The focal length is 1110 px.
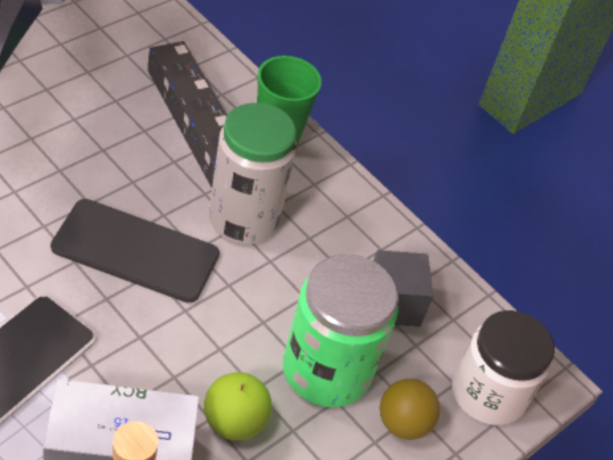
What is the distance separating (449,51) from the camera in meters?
2.36

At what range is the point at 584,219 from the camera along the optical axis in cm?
210.7

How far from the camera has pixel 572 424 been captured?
1807 mm

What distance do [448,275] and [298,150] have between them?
225 millimetres

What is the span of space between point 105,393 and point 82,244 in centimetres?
22.1

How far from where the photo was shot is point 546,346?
1.02 meters

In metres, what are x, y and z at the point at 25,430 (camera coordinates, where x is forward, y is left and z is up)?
(0.987, 0.250, -0.178)

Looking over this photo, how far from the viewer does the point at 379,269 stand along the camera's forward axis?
996 mm

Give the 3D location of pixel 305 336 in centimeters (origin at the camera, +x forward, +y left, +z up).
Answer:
(98.8, 0.1, -9.4)

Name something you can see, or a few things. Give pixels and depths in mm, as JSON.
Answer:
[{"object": "jar", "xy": [252, 172], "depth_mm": 1072}]

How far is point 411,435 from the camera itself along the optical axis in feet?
3.33

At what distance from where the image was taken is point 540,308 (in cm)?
195.3

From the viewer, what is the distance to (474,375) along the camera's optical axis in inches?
40.57

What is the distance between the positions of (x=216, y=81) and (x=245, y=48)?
967 mm
